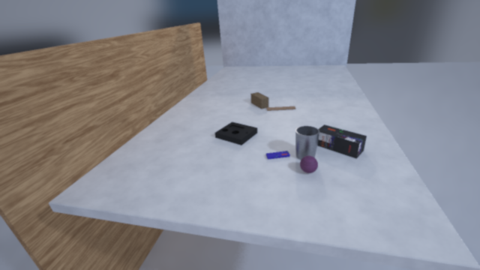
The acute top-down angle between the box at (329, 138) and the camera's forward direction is 45°.
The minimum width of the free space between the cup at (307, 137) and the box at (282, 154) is 1.6 cm.
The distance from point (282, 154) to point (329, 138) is 13.9 cm.
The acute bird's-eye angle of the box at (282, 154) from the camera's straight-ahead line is 85°.
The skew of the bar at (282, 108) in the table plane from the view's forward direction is 87°.
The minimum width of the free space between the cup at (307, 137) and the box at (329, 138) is 3.9 cm.
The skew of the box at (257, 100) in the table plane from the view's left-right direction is 64°.
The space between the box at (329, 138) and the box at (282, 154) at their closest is 9.2 cm.
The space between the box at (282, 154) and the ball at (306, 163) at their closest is 5.6 cm.
